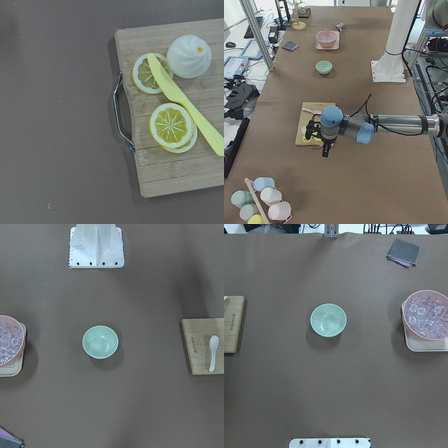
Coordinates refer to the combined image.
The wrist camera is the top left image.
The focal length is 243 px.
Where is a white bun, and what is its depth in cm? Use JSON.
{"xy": [189, 56], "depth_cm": 31.4}
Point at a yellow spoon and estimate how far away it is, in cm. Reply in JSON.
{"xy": [186, 104], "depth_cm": 33.3}
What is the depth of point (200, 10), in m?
0.38
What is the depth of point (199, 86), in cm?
34.7
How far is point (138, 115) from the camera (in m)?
0.34
